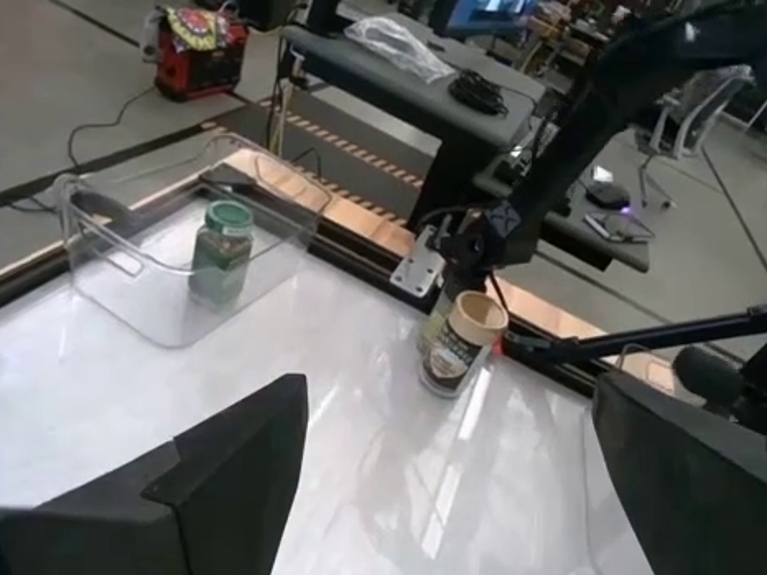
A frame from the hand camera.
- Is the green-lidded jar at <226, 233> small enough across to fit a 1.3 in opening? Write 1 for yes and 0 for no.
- 0
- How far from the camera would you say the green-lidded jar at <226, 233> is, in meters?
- That's 0.518 m.
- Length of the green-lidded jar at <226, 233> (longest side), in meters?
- It's 0.106 m long.
